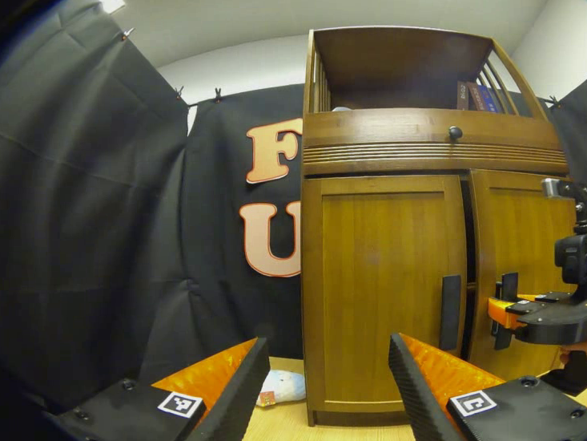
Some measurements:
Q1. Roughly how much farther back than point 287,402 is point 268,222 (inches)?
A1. ~19.6 inches

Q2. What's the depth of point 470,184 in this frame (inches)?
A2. ~13.9 inches

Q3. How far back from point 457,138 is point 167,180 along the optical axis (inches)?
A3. ~22.5 inches

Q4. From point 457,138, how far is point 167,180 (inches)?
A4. ~39.1 inches

